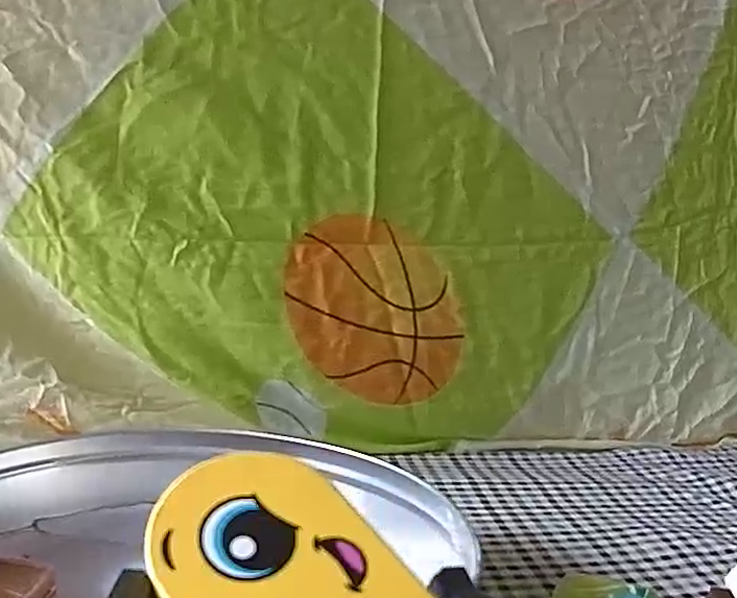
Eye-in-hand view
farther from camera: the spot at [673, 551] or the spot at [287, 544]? When the spot at [673, 551] and the spot at [287, 544] are compared by camera distance, the farther is the spot at [673, 551].
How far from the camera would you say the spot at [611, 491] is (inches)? The range from the camera to the spot at [611, 491] is 19.2 in.
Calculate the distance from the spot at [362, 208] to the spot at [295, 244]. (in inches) The spot at [362, 208] and the spot at [295, 244] are 2.5 in apart.
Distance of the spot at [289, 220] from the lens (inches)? The estimated depth of the spot at [289, 220] from the camera is 20.1 in.
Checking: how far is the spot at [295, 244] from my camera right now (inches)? The z-distance from the camera to the spot at [295, 244] is 20.2 in.
